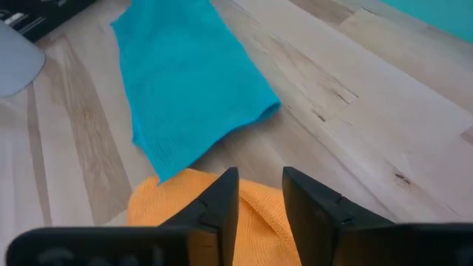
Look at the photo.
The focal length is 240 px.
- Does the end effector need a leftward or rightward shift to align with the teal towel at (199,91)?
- Left
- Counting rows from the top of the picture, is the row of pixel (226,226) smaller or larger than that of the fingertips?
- Larger
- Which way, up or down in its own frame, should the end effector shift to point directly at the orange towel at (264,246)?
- Down
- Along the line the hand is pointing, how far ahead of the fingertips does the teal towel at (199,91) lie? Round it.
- 16 centimeters
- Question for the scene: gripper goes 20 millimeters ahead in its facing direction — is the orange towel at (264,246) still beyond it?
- Yes
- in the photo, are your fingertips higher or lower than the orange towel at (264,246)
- Higher
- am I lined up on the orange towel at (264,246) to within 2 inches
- No
